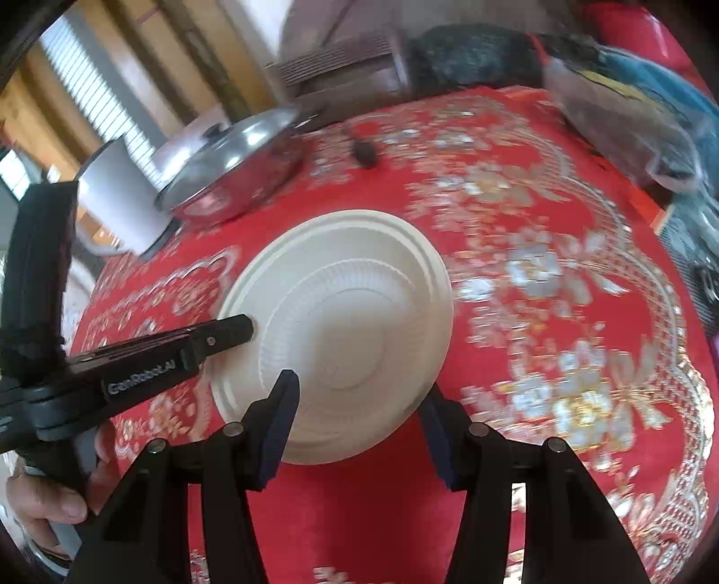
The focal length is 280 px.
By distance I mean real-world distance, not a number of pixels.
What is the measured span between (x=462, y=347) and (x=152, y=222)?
542mm

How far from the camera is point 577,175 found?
0.205m

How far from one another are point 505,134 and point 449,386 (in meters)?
0.327

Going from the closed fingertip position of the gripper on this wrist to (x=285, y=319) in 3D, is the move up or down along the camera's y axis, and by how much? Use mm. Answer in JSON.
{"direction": "up", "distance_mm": 27}

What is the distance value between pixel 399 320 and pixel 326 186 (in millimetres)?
238

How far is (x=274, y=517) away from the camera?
0.148 m

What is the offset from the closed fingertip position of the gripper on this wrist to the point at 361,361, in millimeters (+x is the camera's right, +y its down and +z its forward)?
(2, -3, 30)

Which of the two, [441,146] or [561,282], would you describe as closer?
[561,282]

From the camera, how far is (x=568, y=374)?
13.5 cm

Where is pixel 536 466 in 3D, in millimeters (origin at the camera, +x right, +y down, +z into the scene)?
(56, 50, 62)

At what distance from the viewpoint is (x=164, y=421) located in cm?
22.2

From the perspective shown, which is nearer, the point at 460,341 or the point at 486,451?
the point at 486,451

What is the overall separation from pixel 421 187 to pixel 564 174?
16.7 cm

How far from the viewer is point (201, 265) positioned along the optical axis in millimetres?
335

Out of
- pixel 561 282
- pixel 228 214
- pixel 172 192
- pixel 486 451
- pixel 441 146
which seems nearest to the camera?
pixel 486 451

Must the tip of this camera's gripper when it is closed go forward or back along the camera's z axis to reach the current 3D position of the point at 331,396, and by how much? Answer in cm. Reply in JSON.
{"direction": "forward", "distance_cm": 2.7}

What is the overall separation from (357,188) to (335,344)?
0.203 m

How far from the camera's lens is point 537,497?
5.3 centimetres

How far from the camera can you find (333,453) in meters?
0.115

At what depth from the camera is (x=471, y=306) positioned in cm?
18.3

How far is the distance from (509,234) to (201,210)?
0.349 metres

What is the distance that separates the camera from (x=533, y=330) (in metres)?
0.159

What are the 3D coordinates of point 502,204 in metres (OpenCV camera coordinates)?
(0.135, -0.093, 0.220)

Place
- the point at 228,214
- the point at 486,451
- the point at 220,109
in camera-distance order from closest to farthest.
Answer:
the point at 486,451 < the point at 228,214 < the point at 220,109

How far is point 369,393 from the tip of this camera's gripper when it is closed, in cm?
2.2

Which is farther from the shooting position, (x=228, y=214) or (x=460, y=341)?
(x=228, y=214)

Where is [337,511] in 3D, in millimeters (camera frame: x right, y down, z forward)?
(-12, 132, 141)
